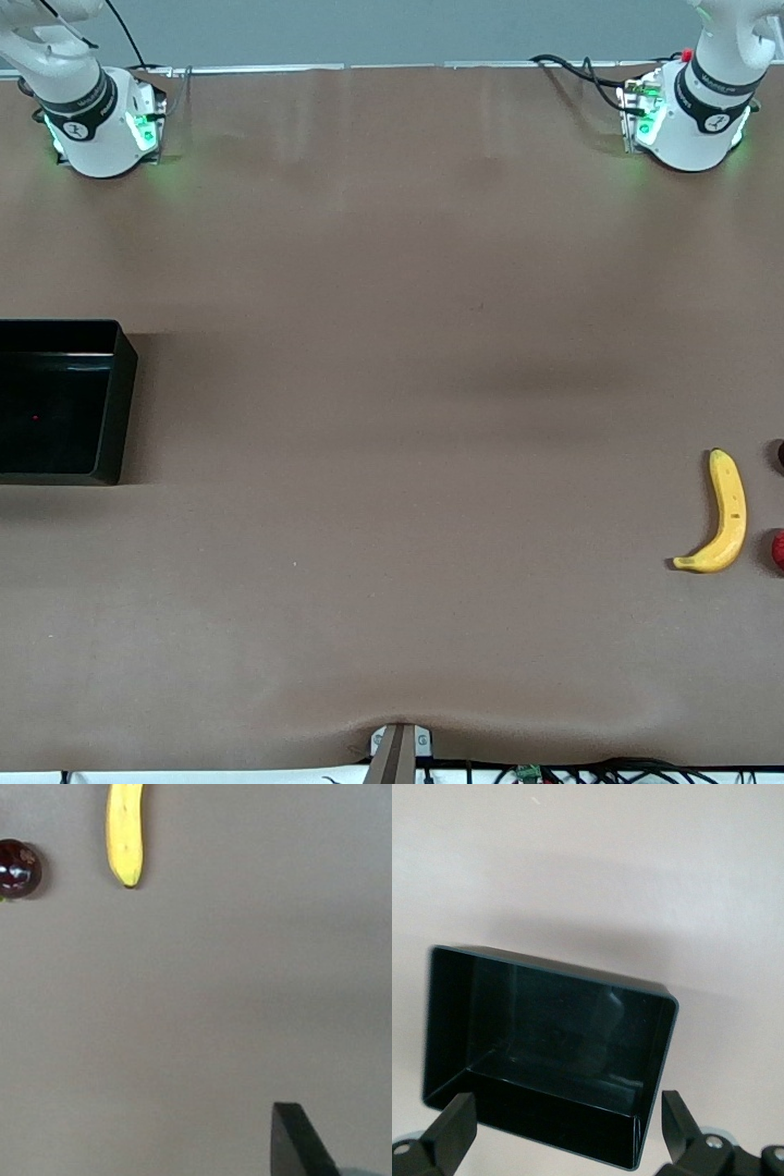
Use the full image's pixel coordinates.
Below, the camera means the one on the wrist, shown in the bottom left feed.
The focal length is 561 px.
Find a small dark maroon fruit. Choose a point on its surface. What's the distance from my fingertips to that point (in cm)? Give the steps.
Where the fingertips would meet: at (106, 1130), depth ≈ 16.4 cm
Small dark maroon fruit: at (10, 868), depth ≈ 55.2 cm
Ahead = object depth - fingertip depth = 55.2 - 16.4 = 38.8 cm
Right of the fingertips ≈ -11.9 cm
Down from the fingertips ≈ -11.3 cm
Total distance = √(ahead² + right² + down²) = √(38.8² + (-11.9)² + (-11.3)²) = 42.1 cm
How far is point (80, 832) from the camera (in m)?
0.593
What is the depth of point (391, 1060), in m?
0.611
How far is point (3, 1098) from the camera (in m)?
0.639
